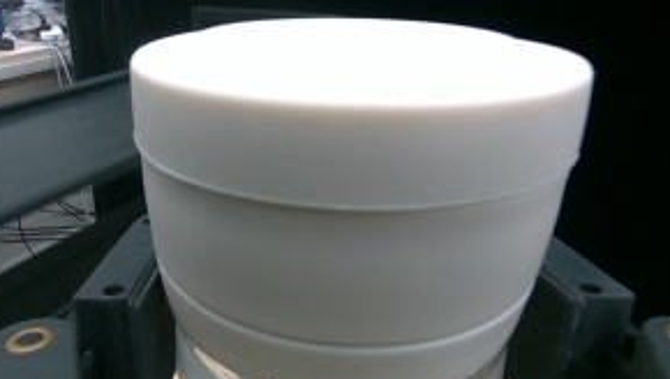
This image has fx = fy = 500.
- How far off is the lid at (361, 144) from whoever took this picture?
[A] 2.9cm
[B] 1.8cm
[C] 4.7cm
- C
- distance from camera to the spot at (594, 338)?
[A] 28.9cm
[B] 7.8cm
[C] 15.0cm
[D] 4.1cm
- B
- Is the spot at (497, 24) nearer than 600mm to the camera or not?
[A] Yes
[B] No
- B
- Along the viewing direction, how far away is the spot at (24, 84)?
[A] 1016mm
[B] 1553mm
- B
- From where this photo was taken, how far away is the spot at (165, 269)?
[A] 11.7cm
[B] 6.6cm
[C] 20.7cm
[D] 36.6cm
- B
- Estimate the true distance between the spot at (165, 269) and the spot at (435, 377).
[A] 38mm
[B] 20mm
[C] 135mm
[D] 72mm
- A
